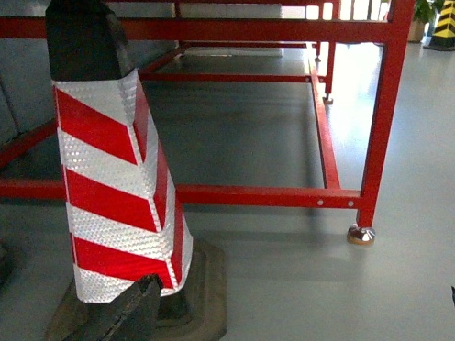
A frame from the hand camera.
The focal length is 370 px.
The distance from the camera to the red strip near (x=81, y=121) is 57.6 centimeters.
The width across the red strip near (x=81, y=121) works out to 5.3 centimeters.
